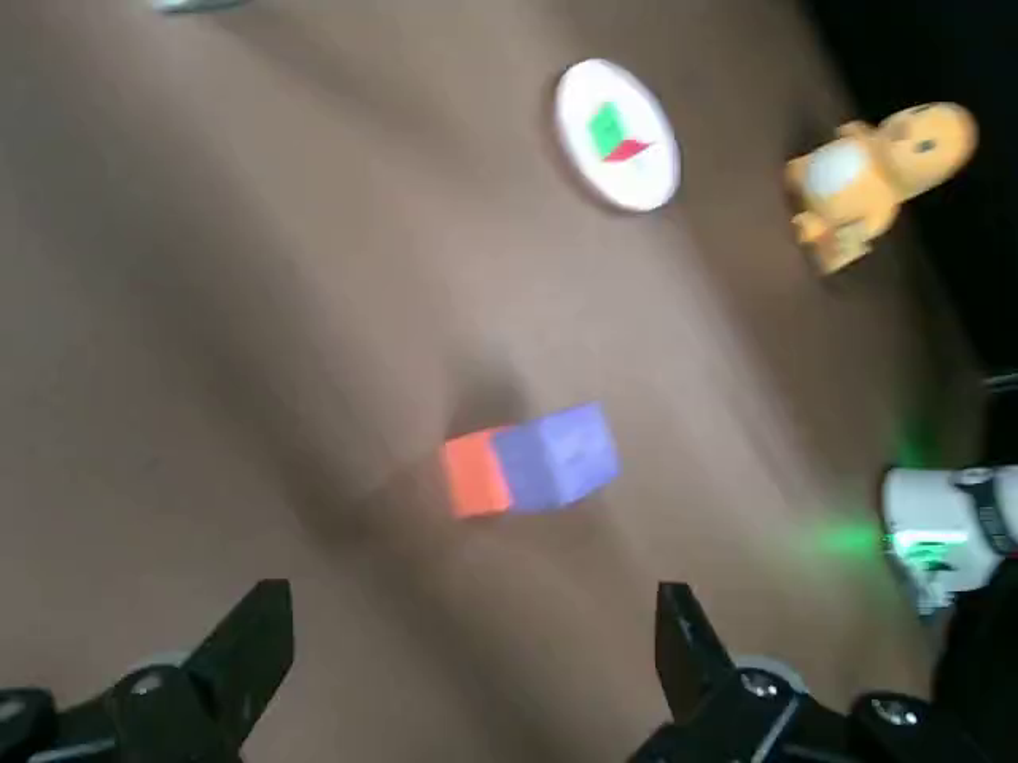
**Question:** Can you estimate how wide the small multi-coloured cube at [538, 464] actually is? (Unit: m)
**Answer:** 0.061

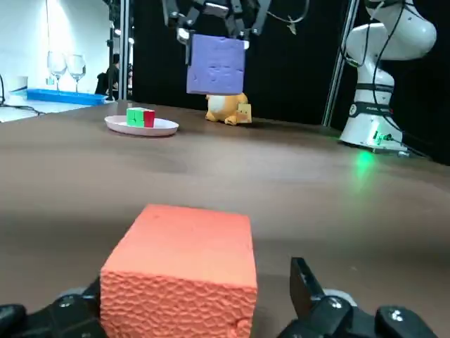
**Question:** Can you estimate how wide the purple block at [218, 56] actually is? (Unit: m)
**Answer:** 0.067

